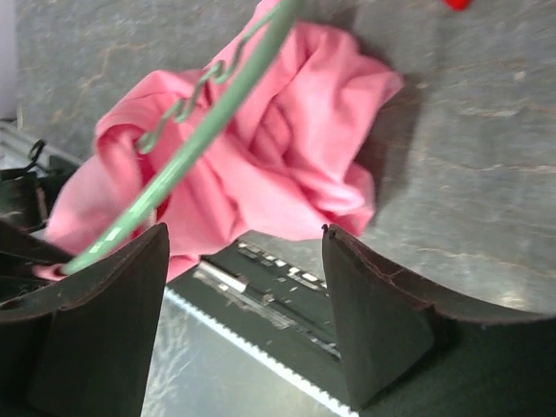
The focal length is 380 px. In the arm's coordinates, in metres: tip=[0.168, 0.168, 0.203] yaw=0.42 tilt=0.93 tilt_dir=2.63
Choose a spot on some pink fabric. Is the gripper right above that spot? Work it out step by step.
Pink fabric: pixel (280, 175)
Going straight down, the gripper lands at: (395, 178)
Gap right in the picture ~ -0.070 m
Gap up in the picture ~ 0.003 m
Picture right, in the arm's axes = (cos(yaw), sin(yaw)) = (cos(0.42), sin(0.42)) = (0.913, 0.408)
Picture up, in the arm's axes = (-sin(yaw), cos(yaw)) = (-0.408, 0.913)
Move = gap right * picture right + gap up * picture up = -0.070 * (0.913, 0.408) + 0.003 * (-0.408, 0.913) = (-0.065, -0.026) m
Goal = tip + move = (0.168, 0.168) + (-0.065, -0.026) = (0.103, 0.142) m
Distance to move = sqrt((-0.065)**2 + (-0.026)**2) = 0.070 m
Lined up (within 0.02 m)? 0.070 >= 0.02, so no
